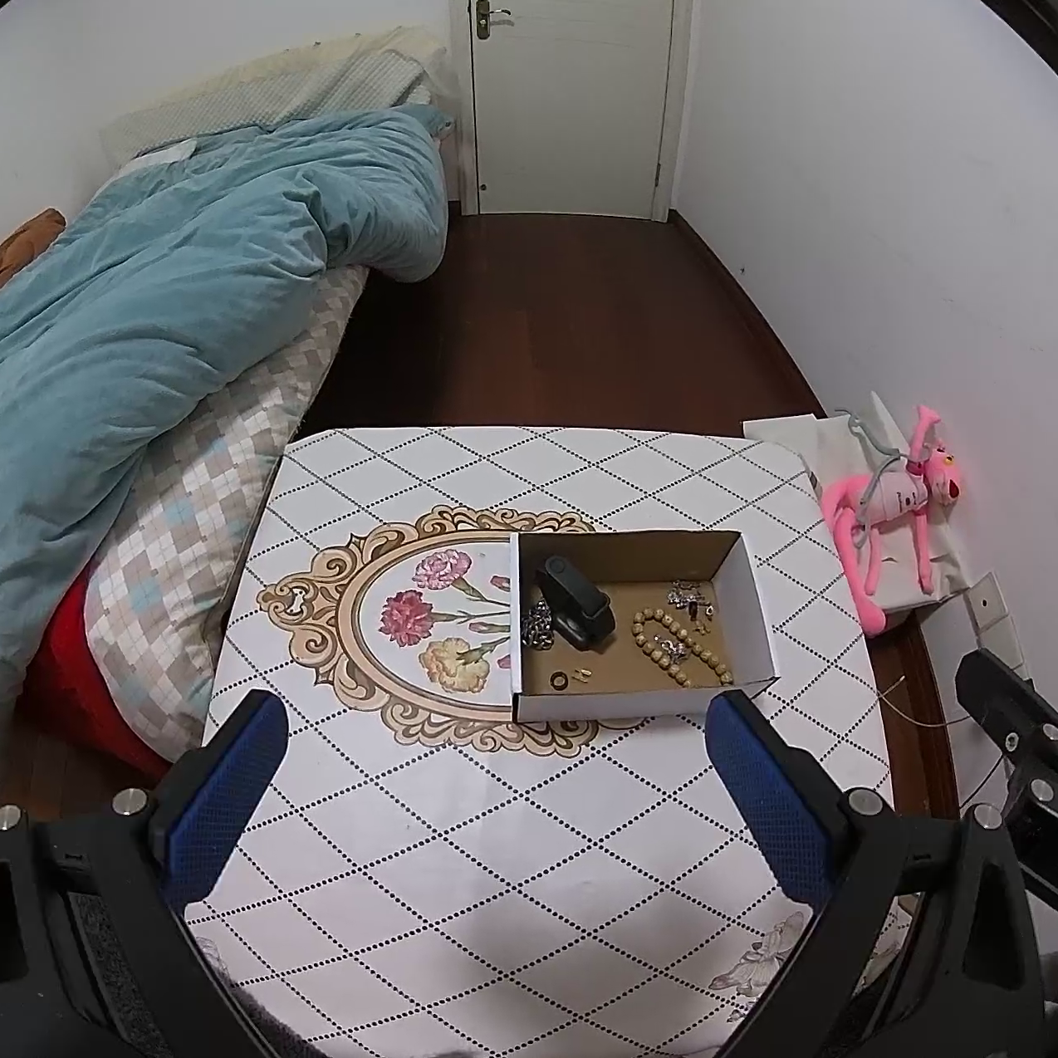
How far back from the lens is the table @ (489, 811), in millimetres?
323 mm

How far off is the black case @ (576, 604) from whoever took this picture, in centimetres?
36.0 cm

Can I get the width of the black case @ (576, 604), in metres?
0.073 m

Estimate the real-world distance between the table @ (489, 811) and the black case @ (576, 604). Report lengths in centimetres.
16.2 cm

